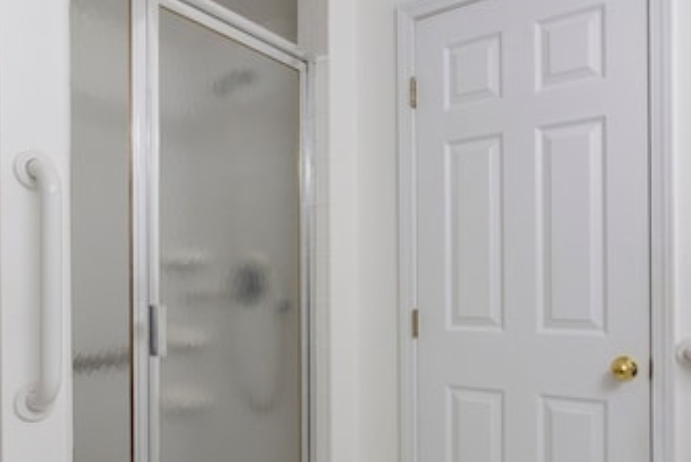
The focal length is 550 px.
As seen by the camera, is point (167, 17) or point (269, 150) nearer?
point (167, 17)

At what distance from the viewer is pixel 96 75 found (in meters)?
1.31

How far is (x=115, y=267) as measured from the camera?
1.30 meters

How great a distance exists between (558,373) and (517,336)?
0.50 ft

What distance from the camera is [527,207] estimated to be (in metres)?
1.52

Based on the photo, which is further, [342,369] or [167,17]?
[342,369]

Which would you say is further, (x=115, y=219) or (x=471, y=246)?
(x=471, y=246)

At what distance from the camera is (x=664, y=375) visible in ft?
4.15

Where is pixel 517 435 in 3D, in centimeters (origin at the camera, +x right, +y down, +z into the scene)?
(50, 59, 148)

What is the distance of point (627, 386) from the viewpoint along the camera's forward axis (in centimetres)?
132

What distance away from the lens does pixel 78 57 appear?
1281 millimetres

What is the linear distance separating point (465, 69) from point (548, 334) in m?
0.83

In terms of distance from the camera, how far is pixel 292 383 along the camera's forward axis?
1.77 meters

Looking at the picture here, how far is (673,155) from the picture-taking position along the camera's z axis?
1319 mm

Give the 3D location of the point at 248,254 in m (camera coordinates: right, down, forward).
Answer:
(-0.28, 0.08, 1.64)

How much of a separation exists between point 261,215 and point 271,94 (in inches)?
15.3

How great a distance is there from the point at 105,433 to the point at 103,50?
0.87 m

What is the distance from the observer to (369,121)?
1.91m

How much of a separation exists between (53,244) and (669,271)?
53.2 inches

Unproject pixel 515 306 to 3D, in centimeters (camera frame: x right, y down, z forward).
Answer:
(49, 22, 152)

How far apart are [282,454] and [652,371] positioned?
1124mm
